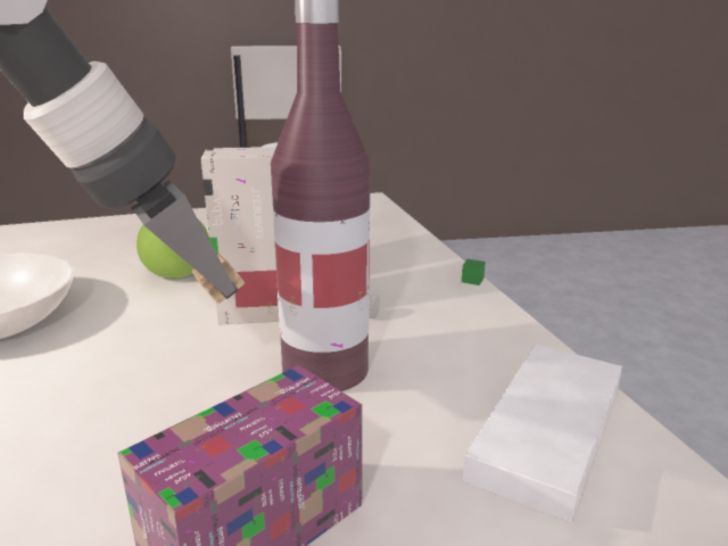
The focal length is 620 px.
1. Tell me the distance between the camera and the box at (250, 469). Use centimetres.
31.5 cm
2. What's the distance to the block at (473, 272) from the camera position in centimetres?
70.3 cm
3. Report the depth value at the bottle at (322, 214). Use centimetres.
44.8 cm
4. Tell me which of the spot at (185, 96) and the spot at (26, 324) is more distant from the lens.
The spot at (185, 96)
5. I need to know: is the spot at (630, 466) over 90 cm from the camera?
No
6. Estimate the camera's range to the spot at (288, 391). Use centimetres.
37.6 cm
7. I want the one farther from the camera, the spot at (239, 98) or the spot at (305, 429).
The spot at (239, 98)
